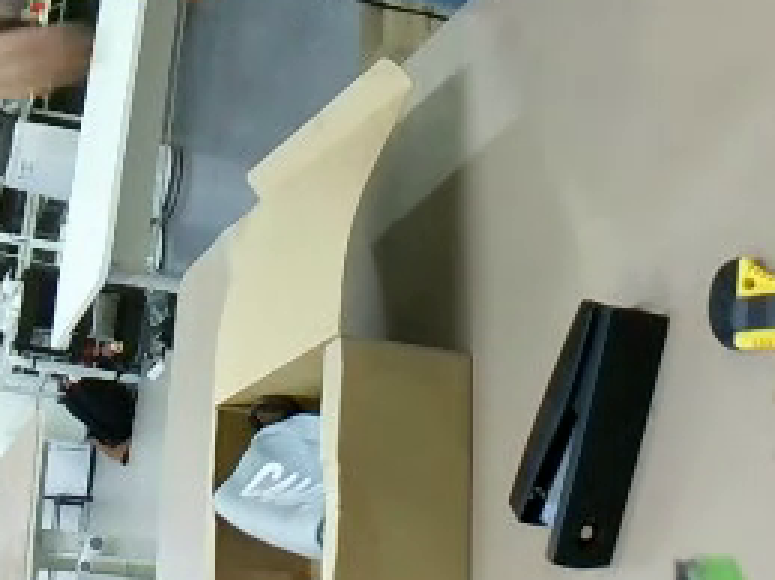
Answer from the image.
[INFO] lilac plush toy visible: No.
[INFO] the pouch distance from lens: 730mm.
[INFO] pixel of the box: (387, 509)
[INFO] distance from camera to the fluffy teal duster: Not in view.
